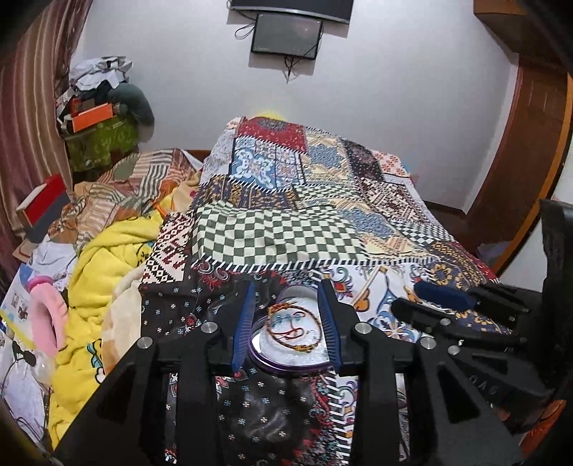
What depth does the camera see the spot at (462, 211) at? (Unit: meters) Answer: 1.85 m
What depth does the camera see the spot at (454, 319) at? (Unit: meters) Answer: 0.10 m
What depth does the camera see the spot at (186, 178) at? (Unit: meters) Answer: 0.84 m
What depth does the camera see the spot at (449, 160) at? (Unit: meters) Answer: 1.51 m
What depth does the camera see the spot at (428, 152) at? (Unit: meters) Answer: 1.48 m
What depth does the camera see the spot at (190, 115) at? (Unit: meters) Answer: 1.28 m
The spot at (156, 84) is how far from the camera? (Unit: meters) Answer: 1.08 m
